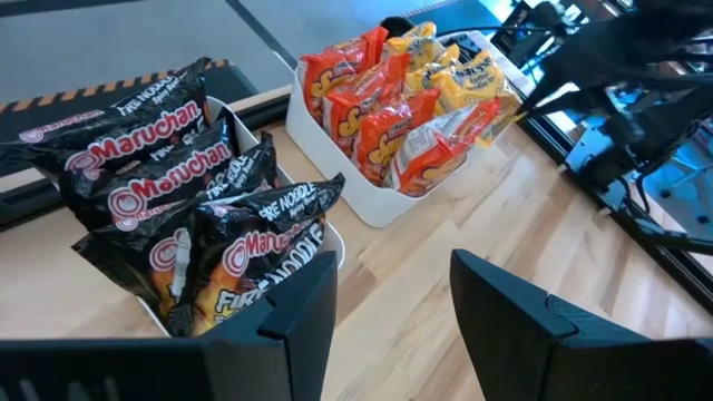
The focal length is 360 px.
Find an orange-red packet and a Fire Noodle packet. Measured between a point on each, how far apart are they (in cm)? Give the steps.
Orange-red packet: pixel (387, 124), depth ~ 36.3 cm
Fire Noodle packet: pixel (103, 138), depth ~ 22.7 cm
Gap across the image ~ 19.4 cm
Depth gap = 36.3 - 22.7 = 13.6 cm
Straight-line distance = sqrt(gap across the image**2 + depth gap**2) = sqrt(19.4**2 + 13.6**2) = 23.7 cm
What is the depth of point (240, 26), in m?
1.818
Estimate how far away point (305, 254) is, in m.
0.274
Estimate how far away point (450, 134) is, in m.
0.359
